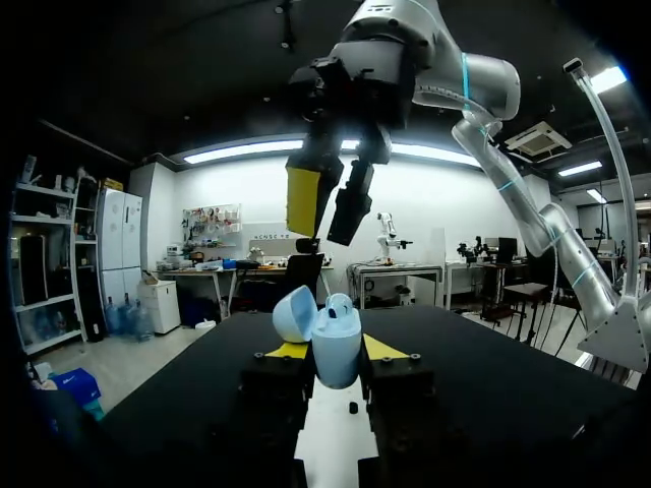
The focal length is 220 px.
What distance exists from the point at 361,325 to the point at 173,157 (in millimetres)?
4025

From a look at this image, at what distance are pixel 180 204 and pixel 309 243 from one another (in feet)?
9.05

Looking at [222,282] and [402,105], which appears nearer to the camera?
[402,105]

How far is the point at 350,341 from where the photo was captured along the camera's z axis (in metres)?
0.09

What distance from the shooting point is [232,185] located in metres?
3.00

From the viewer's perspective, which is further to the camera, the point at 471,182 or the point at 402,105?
the point at 471,182

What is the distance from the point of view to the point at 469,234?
10.662ft

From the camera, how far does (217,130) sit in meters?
2.49

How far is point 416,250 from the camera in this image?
316.5cm

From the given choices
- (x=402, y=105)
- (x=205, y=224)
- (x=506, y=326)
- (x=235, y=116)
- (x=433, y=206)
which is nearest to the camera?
(x=402, y=105)

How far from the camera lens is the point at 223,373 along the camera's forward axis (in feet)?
0.92

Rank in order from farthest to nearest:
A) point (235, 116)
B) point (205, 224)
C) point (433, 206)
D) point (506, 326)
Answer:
point (433, 206), point (205, 224), point (235, 116), point (506, 326)

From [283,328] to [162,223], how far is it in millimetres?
3928

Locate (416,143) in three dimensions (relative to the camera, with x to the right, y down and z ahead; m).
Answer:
(1.076, -1.587, 2.605)

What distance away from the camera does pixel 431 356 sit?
340mm

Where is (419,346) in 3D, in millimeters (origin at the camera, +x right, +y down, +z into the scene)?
(162, 185, 392)

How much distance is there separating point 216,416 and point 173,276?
3462 millimetres

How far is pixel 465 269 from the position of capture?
126.65 inches

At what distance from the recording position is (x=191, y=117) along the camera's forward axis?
227.6 centimetres

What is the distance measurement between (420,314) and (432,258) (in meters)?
2.62

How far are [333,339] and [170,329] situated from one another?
2.95 metres

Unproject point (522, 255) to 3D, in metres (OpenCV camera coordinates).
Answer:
(3.566, -0.006, 3.090)

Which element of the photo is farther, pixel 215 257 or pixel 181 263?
pixel 215 257
